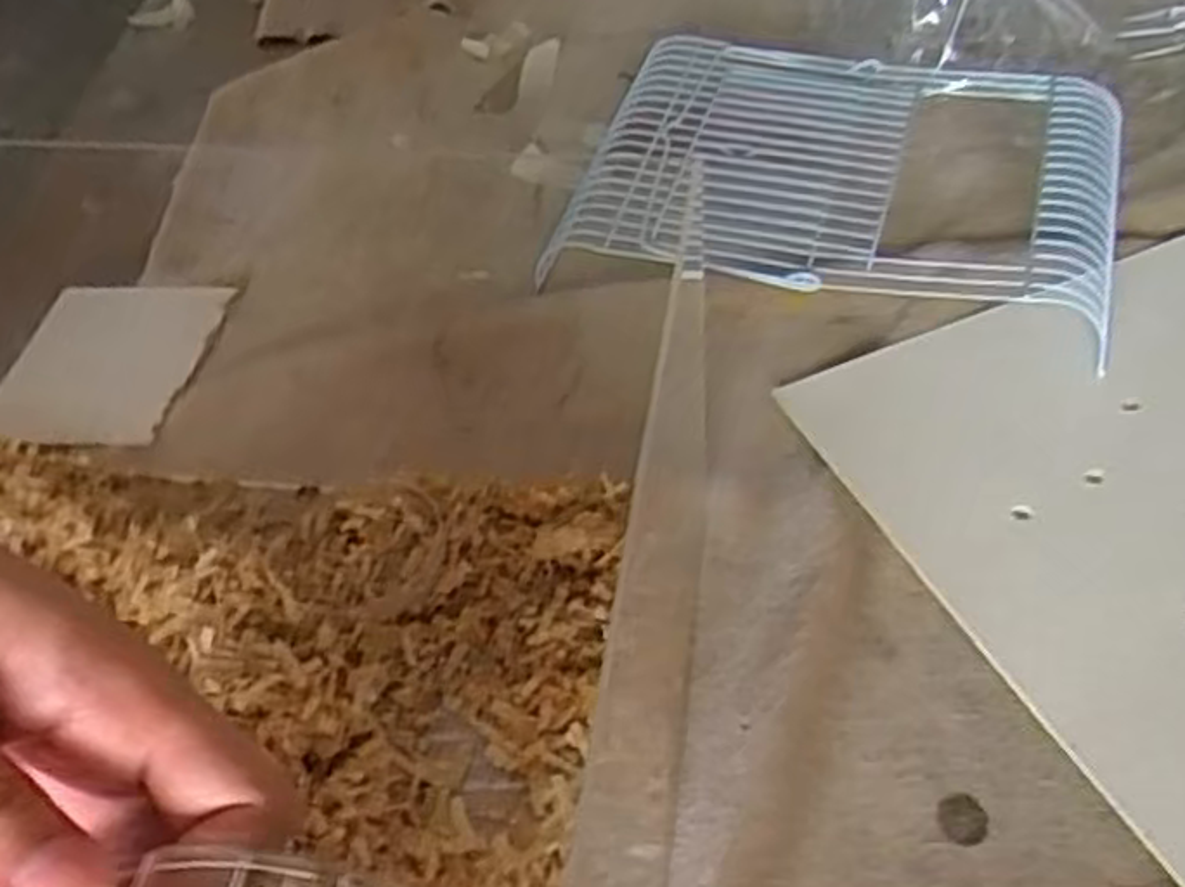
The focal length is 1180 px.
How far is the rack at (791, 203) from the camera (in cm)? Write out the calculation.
Edges: (587, 166), (1115, 244)
True span ~ 24.1 cm
Span in the image = sqrt((1115 - 587)**2 + (244 - 166)**2) = 534 px
Distance = focal length * true span / span in the image = 1180 * 24.1 / 534 = 53.3 cm
